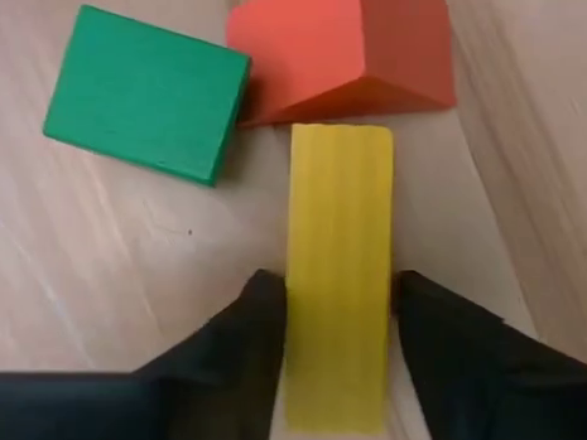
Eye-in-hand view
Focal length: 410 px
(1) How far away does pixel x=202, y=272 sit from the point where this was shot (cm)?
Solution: ~10.2 centimetres
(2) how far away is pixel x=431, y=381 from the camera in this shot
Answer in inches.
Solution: ~3.2 inches
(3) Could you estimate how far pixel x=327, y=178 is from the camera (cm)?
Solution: ~9.2 centimetres
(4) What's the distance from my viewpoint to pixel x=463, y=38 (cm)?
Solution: ~10.2 centimetres
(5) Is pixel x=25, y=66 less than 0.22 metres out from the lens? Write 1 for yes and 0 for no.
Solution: 1
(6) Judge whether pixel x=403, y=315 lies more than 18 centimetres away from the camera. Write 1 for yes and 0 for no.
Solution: 0
